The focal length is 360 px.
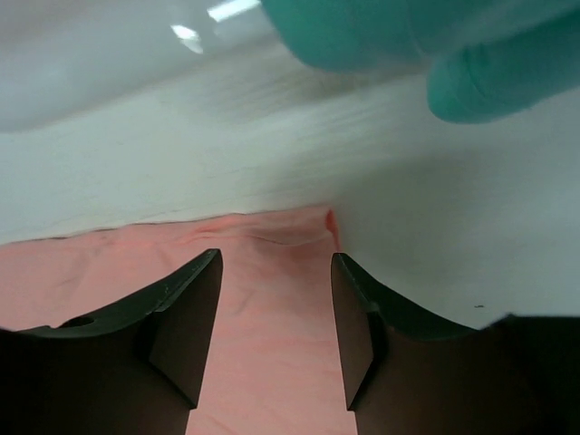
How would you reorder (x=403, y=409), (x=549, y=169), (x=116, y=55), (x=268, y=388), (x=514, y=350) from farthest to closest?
(x=268, y=388) → (x=116, y=55) → (x=549, y=169) → (x=403, y=409) → (x=514, y=350)

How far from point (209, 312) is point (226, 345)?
111 millimetres

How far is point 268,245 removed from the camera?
0.192 metres

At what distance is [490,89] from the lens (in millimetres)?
89

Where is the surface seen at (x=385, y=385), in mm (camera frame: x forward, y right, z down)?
(72, 19, 33)

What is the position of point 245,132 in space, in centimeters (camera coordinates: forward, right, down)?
(16.8, -2.1, -4.3)

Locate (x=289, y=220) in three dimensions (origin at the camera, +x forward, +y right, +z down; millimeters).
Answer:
(182, 0, -1)

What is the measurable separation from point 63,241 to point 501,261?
10.18 inches

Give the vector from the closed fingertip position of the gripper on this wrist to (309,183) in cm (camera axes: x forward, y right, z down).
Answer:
(2.1, 1.6, -3.5)

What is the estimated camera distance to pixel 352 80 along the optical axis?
0.479 ft

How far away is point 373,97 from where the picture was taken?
147 millimetres

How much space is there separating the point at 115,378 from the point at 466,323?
17.2 cm

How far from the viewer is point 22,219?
23.6 centimetres

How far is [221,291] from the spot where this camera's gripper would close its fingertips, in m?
0.080

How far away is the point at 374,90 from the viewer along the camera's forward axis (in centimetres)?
14.5

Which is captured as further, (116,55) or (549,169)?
(116,55)

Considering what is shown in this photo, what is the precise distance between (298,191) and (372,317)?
9.9cm

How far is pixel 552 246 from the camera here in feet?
0.503

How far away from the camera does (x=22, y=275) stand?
0.861 ft

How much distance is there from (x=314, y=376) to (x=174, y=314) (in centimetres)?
16.0

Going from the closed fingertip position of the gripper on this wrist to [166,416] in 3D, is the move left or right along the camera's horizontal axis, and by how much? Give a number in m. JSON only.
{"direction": "left", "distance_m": 0.025}

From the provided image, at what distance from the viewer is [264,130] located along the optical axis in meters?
0.165

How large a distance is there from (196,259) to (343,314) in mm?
58

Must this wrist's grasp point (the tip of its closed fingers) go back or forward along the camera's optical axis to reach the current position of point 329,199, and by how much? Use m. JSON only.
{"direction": "forward", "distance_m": 0.022}

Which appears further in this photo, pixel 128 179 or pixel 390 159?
pixel 128 179

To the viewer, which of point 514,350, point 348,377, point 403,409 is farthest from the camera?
point 348,377
